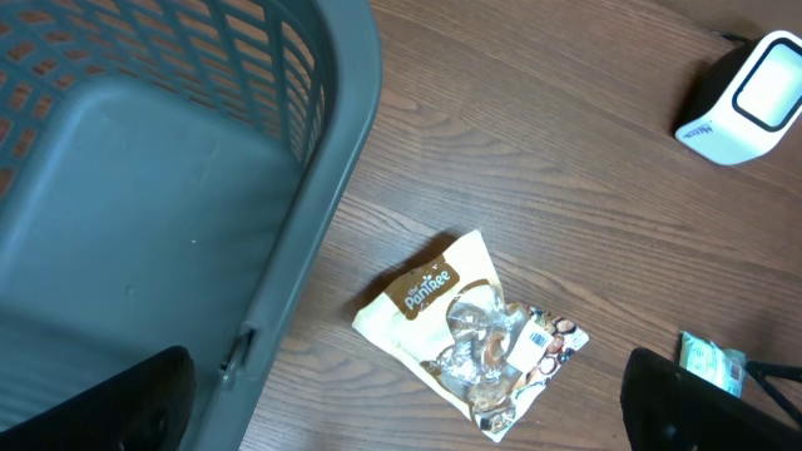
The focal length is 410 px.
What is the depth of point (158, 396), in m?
0.082
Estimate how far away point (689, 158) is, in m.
0.506
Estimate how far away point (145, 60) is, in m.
0.313
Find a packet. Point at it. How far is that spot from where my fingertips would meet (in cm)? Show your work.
Where the fingertips would meet: at (399, 370), depth ≈ 9.5 cm
Packet: at (483, 346), depth ≈ 41.6 cm
Ahead = object depth - fingertip depth = 41.6 - 9.5 = 32.1 cm
Right of the fingertips ≈ 8.2 cm
Down from the fingertips ≈ 8.8 cm
Total distance = sqrt(ahead^2 + right^2 + down^2) = sqrt(32.1^2 + 8.2^2 + 8.8^2) = 34.3 cm
